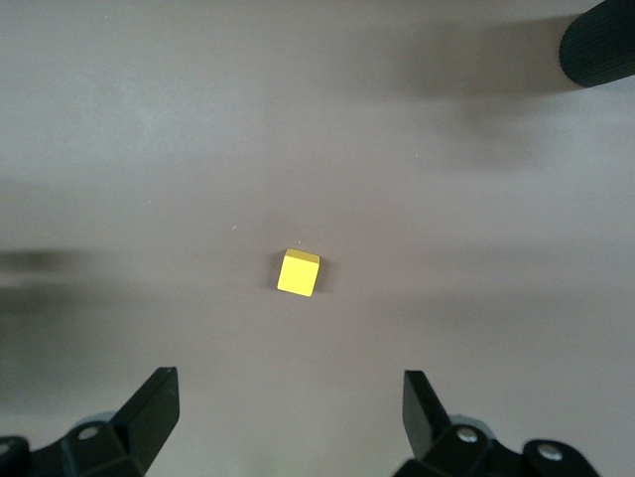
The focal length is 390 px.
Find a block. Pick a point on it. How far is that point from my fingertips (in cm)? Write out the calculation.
Where the fingertips would meet: pixel (294, 380), depth ~ 16.4 cm
Block: pixel (298, 273), depth ~ 53.6 cm
Forward = object depth - fingertip depth = 53.6 - 16.4 = 37.2 cm
Right of the fingertips ~ -2.0 cm
Down from the fingertips ~ -1.3 cm
Distance = sqrt(forward**2 + right**2 + down**2) = sqrt(37.2**2 + (-2.0)**2 + (-1.3)**2) = 37.3 cm
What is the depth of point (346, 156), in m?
0.550
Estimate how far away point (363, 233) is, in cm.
57.0
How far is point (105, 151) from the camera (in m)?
0.555
